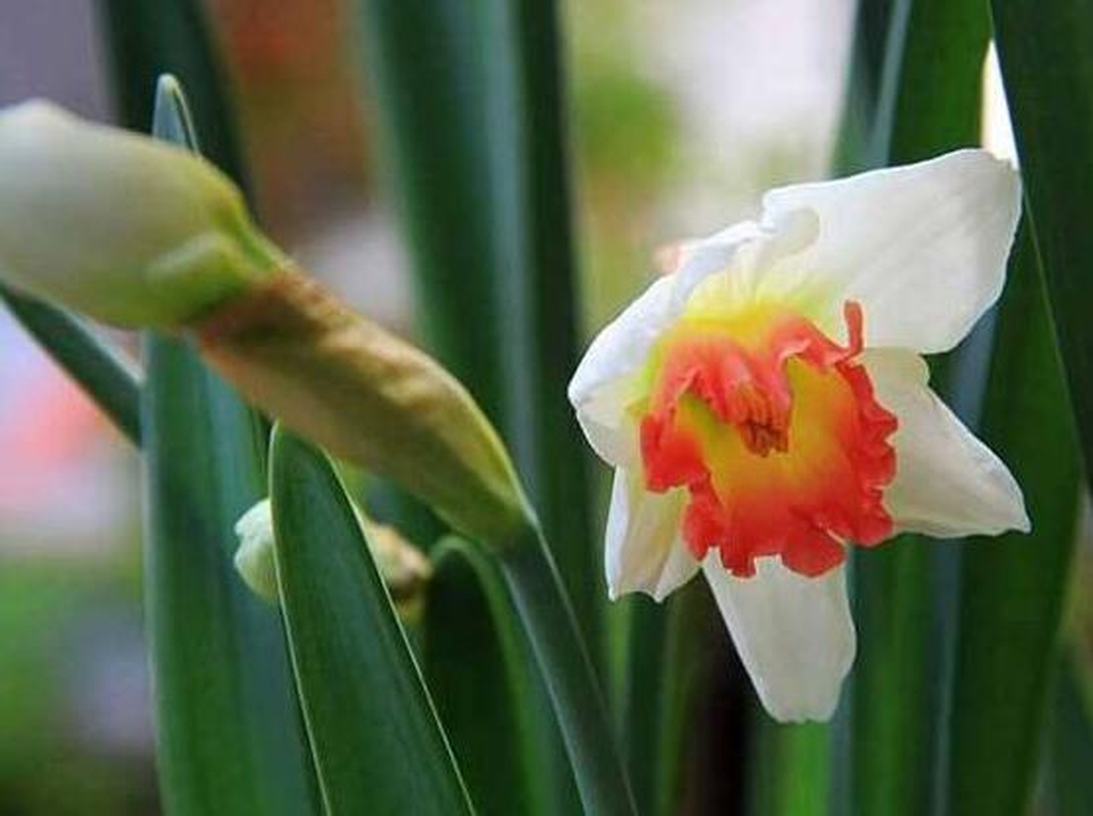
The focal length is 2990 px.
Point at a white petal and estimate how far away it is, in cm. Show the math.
Pixel: (908, 245)
Edge pixels: (772, 271), (1015, 227)
Size in the image = √((1015 − 772)² + (271 − 227)²) = 247 px
True size ≈ 2.9 cm
Distance from the camera = focal length × true size ÷ size in the image = 2990 × 2.9 ÷ 247 = 35.1 cm
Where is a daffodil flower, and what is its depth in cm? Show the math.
Pixel: (802, 407)
Edge pixels: (719, 608), (924, 162)
Size in the image = √((924 − 719)² + (608 − 162)²) = 491 px
True size ≈ 5.9 cm
Distance from the camera = focal length × true size ÷ size in the image = 2990 × 5.9 ÷ 491 = 35.9 cm
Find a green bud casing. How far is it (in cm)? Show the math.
Pixel: (367, 399)
Edge pixels: (225, 304), (528, 513)
Size in the image = √((528 − 225)² + (513 − 304)²) = 368 px
True size ≈ 4.1 cm
Distance from the camera = focal length × true size ÷ size in the image = 2990 × 4.1 ÷ 368 = 33.3 cm
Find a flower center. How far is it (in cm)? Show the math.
Pixel: (769, 438)
Edge pixels: (686, 316), (843, 558)
Size in the image = √((843 − 686)² + (558 − 316)²) = 288 px
True size ≈ 3.5 cm
Distance from the camera = focal length × true size ÷ size in the image = 2990 × 3.5 ÷ 288 = 36.3 cm
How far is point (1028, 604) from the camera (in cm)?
43.8
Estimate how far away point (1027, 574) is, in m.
0.436
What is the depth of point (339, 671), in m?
0.359
